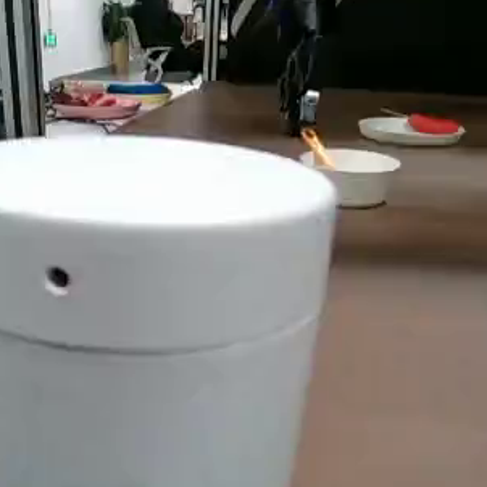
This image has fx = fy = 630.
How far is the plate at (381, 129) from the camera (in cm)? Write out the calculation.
Actual span ≈ 17.3 cm
Edges: (359, 126), (460, 138)
Span in the image = √((460 - 359)² + (138 - 126)²) = 102 px
Depth = focal length × actual span / span in the image = 630 × 17.3 / 102 = 106.9 cm
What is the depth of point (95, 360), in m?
0.075
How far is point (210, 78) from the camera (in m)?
1.868
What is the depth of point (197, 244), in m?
0.069
